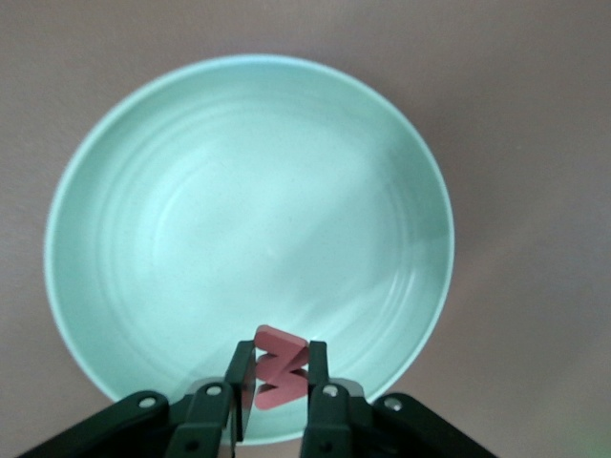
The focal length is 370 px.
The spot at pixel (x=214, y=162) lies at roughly 182 mm from the camera.
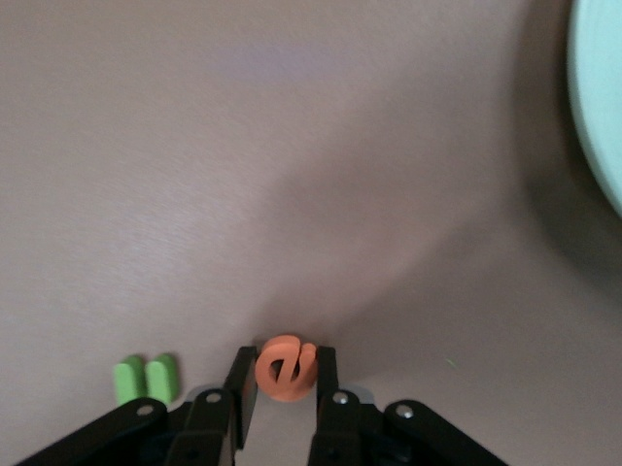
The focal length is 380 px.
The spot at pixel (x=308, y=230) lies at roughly 156 mm from the camera.
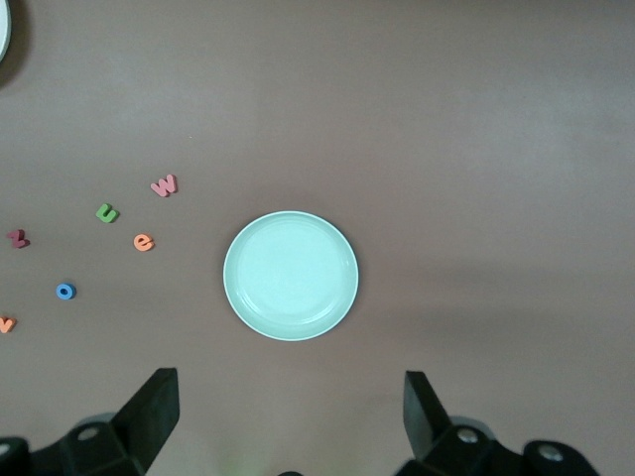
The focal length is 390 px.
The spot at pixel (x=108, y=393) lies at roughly 628 mm from the camera.
